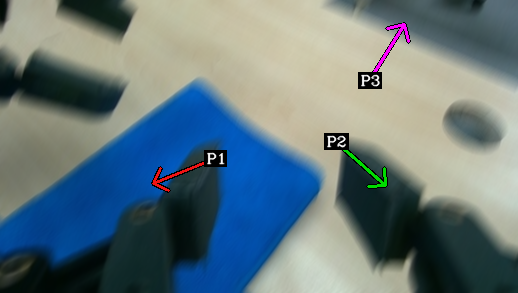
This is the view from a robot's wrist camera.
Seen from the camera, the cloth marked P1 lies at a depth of 20.1cm.
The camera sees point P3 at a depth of 131.5cm.
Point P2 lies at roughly 7.1cm from the camera.
